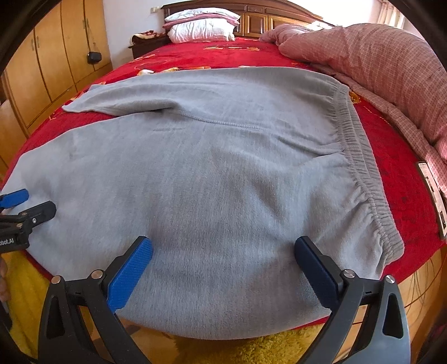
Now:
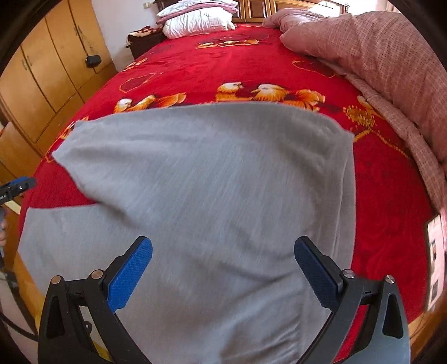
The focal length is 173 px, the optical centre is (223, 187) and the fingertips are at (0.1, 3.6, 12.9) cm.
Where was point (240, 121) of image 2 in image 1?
[264, 80]
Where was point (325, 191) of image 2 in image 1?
[337, 114]
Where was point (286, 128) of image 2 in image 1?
[300, 82]
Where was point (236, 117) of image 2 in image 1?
[260, 77]
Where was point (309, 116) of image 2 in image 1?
[317, 75]
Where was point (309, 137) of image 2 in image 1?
[318, 85]
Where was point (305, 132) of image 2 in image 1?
[314, 83]
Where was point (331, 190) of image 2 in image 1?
[341, 112]
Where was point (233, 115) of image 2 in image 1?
[258, 76]
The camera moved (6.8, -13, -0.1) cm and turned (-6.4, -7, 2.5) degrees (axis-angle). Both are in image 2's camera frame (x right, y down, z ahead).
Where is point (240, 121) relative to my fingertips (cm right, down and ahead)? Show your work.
In image 1: (264, 80)
Lens distortion: too large to triangulate
Depth ≈ 21.9 cm
Right of the camera ≈ 2.3 cm
Down from the camera ≈ -9.0 cm
From the fingertips = (right, down, depth) - fingertips = (2.3, -9.0, 21.9) - (0.1, 3.6, 12.9) = (2.2, -12.6, 9.0) cm
If I closed now, would that point be between the fingertips? no
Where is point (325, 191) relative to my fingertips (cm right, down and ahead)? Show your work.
In image 1: (337, 114)
Lens distortion: too large to triangulate
Depth ≈ 15.2 cm
Right of the camera ≈ 10.2 cm
Down from the camera ≈ 0.4 cm
From the fingertips = (right, down, depth) - fingertips = (10.2, 0.4, 15.2) - (0.1, 3.6, 12.9) = (10.1, -3.2, 2.3) cm
If I closed now, would that point be between the fingertips? no
